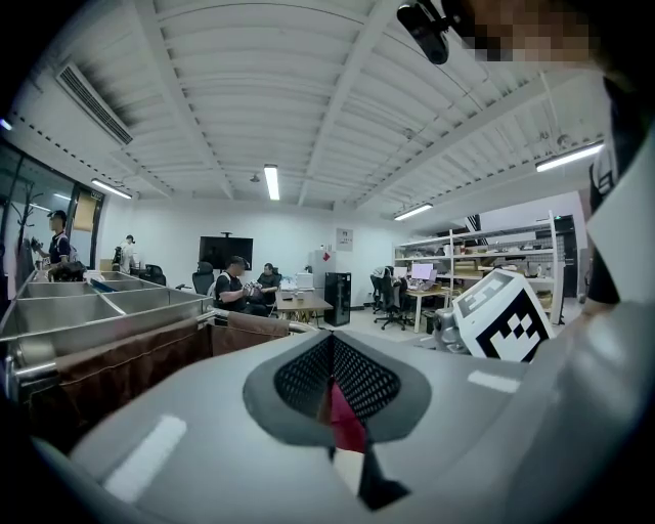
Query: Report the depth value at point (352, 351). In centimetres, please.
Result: From where the picture was taken, point (352, 351) is about 7.9 cm away.
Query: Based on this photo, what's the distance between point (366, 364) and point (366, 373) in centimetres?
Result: The distance separating point (366, 364) and point (366, 373) is roughly 0.5 cm.
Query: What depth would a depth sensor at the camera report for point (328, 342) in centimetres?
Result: From the lens, point (328, 342) is about 9.4 cm away.
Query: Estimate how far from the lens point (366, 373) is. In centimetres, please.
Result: The depth of point (366, 373) is 6.8 cm.
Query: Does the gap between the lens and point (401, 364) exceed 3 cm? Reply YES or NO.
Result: YES
